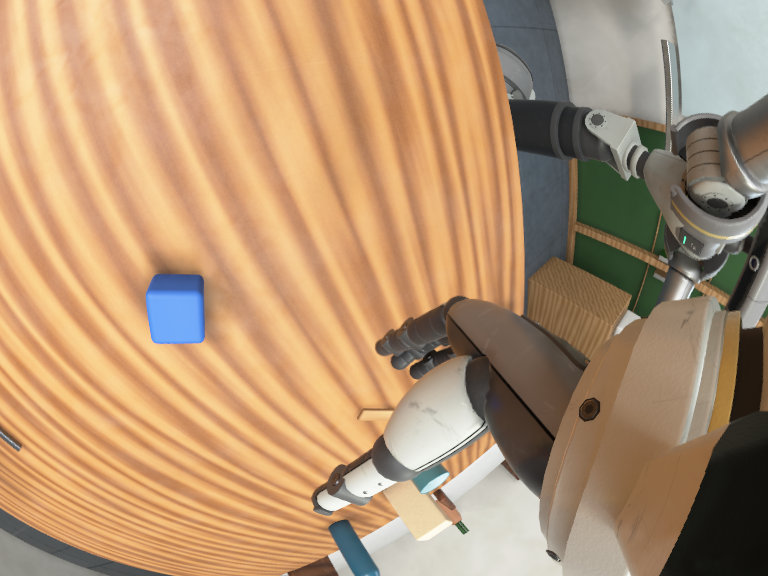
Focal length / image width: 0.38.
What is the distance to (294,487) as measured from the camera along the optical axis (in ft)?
1.444

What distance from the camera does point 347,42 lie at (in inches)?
7.72

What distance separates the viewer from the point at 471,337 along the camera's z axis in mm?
86

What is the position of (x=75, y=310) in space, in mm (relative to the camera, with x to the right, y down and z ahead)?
(-288, 21, 163)

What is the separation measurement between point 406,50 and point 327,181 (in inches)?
6.30

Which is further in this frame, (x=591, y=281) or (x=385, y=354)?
(x=591, y=281)

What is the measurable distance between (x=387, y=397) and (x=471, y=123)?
409mm

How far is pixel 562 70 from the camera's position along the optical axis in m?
1.501

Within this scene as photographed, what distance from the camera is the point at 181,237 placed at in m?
0.204

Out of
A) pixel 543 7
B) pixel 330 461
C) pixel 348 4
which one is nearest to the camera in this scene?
pixel 348 4

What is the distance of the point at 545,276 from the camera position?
88.74 inches

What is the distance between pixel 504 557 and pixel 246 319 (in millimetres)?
2887

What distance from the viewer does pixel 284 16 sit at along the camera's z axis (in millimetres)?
159

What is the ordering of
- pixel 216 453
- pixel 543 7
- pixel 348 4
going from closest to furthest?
pixel 348 4
pixel 216 453
pixel 543 7

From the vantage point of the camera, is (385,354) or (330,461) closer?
(385,354)

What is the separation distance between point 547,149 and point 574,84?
1874 mm

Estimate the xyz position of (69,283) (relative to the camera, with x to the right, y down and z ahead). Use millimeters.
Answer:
(-282, -4, 152)

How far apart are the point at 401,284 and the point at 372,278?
0.142ft

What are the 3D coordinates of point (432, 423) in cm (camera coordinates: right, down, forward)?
(1.3, 3.6, 7.2)

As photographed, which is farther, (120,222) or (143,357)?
(143,357)

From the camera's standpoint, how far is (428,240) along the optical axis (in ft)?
1.131

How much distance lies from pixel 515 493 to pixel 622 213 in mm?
2629

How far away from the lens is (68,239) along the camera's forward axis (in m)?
0.141
